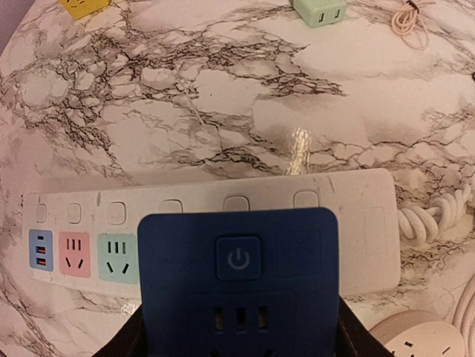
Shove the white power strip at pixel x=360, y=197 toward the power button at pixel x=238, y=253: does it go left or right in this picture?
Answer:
left
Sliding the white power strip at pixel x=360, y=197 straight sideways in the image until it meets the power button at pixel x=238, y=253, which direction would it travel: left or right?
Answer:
left
